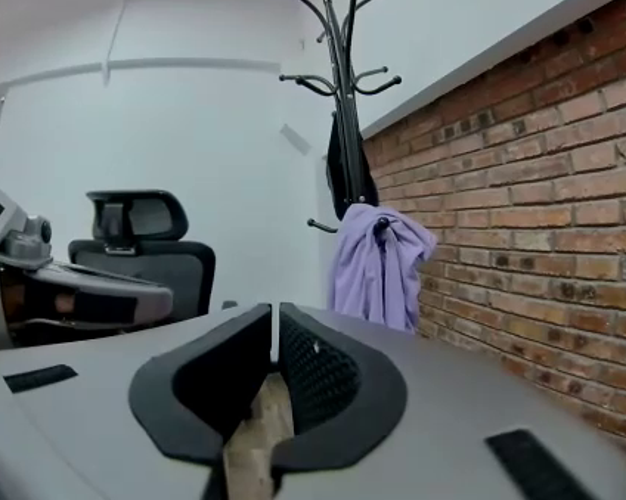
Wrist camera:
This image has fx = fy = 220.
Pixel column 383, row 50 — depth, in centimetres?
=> 61.4 centimetres, roughly.
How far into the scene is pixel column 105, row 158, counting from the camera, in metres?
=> Its depth is about 0.877 metres.
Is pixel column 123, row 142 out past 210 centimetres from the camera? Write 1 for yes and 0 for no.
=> 0
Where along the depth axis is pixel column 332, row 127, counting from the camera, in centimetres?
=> Maybe 51.3 centimetres.
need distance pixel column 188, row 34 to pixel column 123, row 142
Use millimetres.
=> It comes to 878 millimetres.
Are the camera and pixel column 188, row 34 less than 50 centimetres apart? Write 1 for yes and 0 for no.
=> 0
